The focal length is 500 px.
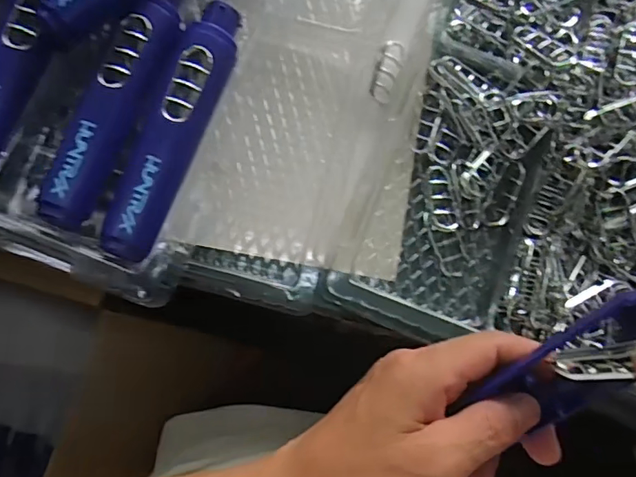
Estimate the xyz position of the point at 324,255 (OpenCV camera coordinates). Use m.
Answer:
(0.005, 0.012, 0.371)

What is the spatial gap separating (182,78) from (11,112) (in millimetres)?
103

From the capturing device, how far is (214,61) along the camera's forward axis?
0.31m

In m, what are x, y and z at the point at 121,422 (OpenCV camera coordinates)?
(-0.203, 0.191, 0.519)

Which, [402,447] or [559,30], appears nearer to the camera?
[402,447]

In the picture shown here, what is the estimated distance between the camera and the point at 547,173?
1.205 feet

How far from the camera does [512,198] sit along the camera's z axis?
380 millimetres

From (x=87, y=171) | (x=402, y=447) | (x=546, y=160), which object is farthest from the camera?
(x=546, y=160)

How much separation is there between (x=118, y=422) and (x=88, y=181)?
1.065 feet

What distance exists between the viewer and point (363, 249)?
371mm

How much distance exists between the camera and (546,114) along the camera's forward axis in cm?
36.7

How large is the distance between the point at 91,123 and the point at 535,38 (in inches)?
12.79

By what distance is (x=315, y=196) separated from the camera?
0.38 meters

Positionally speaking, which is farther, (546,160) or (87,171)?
(546,160)

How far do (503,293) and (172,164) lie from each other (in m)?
0.24

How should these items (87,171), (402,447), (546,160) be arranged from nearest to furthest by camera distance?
(402,447)
(87,171)
(546,160)

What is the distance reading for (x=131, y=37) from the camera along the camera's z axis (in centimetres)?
31.0

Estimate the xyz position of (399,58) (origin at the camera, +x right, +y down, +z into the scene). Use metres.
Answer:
(0.065, -0.143, 0.398)

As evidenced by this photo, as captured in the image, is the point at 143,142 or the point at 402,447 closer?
the point at 402,447

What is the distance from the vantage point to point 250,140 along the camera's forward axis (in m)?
0.39

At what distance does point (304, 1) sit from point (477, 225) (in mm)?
226

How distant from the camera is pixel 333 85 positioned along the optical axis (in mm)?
398

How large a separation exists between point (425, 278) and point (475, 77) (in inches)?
6.32
